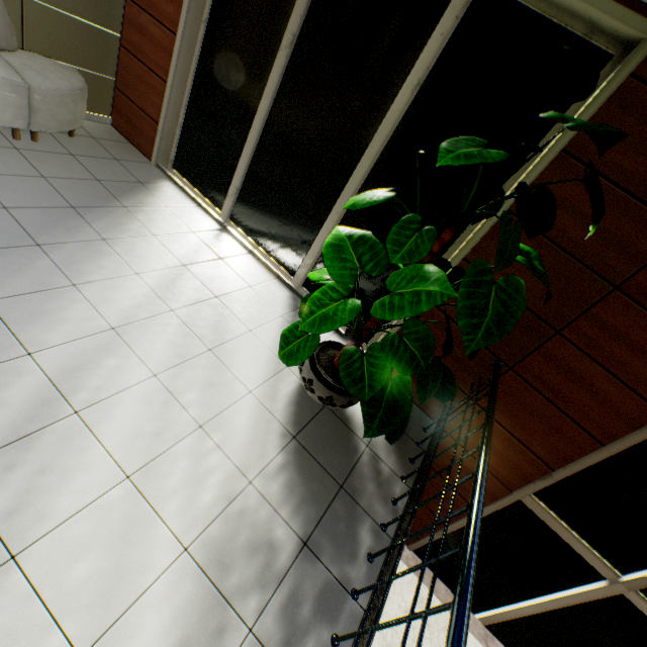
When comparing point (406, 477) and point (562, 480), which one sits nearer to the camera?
point (406, 477)

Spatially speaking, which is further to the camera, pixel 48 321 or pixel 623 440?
pixel 623 440

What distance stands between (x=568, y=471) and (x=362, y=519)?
2.10 metres

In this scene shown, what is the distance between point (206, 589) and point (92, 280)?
7.66 feet

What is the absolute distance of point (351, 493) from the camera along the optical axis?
7.93 feet

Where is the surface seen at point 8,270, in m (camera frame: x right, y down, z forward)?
(-2.25, -0.38, 2.31)

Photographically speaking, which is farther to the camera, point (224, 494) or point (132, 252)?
point (132, 252)

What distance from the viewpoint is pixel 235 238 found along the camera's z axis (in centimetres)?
418

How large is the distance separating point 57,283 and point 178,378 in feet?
3.84

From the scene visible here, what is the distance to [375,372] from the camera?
201cm

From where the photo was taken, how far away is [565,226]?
249cm

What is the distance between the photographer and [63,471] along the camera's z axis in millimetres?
1675

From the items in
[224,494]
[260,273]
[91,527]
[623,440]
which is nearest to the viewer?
[91,527]

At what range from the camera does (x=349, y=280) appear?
195 centimetres

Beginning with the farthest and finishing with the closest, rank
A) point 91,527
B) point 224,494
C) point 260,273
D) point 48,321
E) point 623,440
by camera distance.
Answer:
point 260,273, point 623,440, point 48,321, point 224,494, point 91,527

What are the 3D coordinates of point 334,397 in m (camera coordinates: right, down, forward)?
(0.09, 0.61, 2.64)

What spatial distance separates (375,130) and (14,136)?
3720mm

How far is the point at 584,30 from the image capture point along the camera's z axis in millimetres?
2242

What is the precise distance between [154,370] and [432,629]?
14.0 ft

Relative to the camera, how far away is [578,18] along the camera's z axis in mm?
2240

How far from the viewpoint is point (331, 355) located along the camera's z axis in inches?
113

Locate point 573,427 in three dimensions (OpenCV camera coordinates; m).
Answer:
(2.23, 0.92, 2.88)

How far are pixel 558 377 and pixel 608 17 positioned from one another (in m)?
2.54
